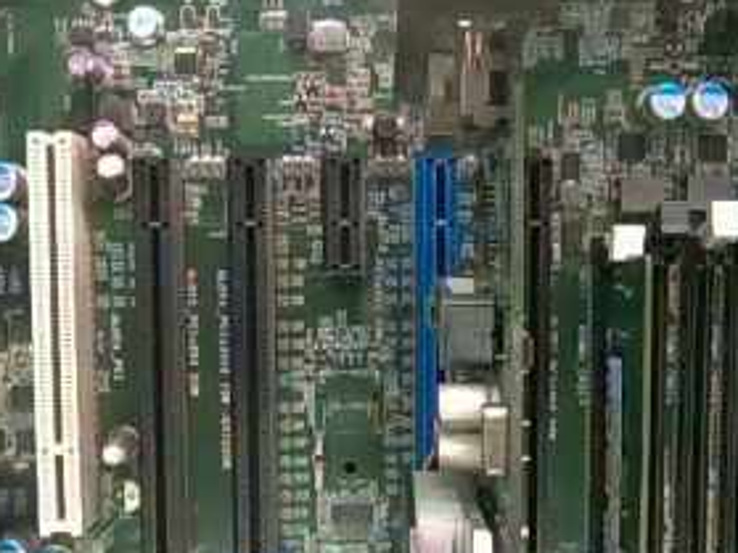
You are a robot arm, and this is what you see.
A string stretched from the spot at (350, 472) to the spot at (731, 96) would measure 12.1 cm.
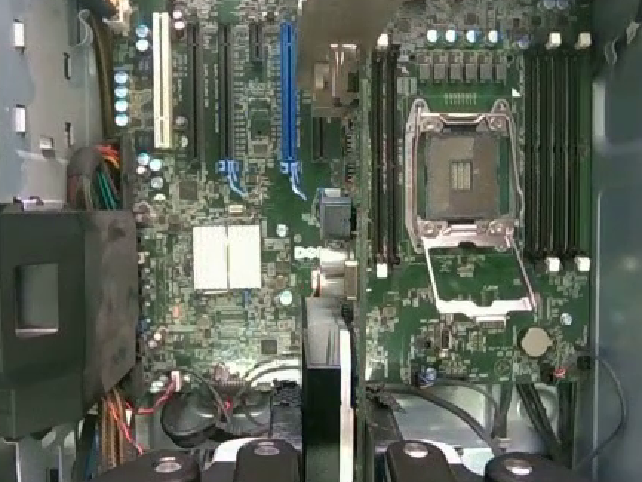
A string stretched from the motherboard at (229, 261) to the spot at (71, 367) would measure 13.5 cm.
